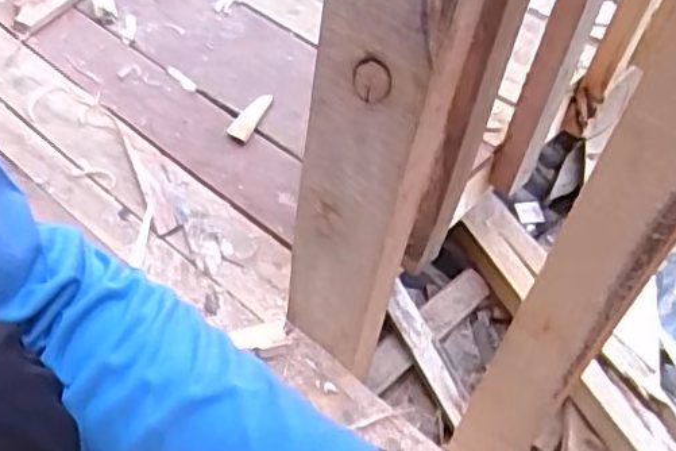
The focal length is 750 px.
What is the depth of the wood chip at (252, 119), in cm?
98.2
